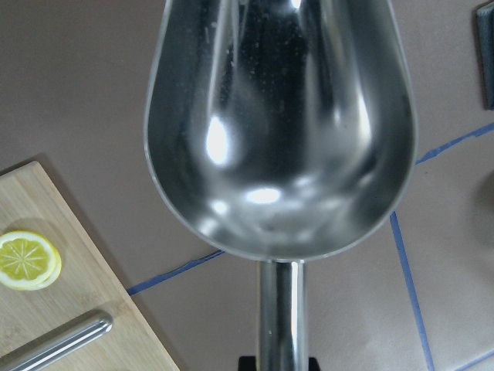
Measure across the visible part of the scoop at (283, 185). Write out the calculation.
True span ≈ 10.3 cm
Edges: (157, 185), (404, 185)
Span in the image = 404 − 157 = 247 px
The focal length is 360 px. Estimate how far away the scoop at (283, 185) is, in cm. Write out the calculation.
Distance = focal length × true span ÷ span in the image = 360 × 10.3 ÷ 247 = 15.0 cm
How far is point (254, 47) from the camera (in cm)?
14.7
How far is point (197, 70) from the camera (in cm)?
15.0
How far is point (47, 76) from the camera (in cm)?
32.9
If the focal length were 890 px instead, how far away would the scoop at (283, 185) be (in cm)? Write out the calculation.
Distance = focal length × true span ÷ span in the image = 890 × 10.3 ÷ 247 = 37.1 cm
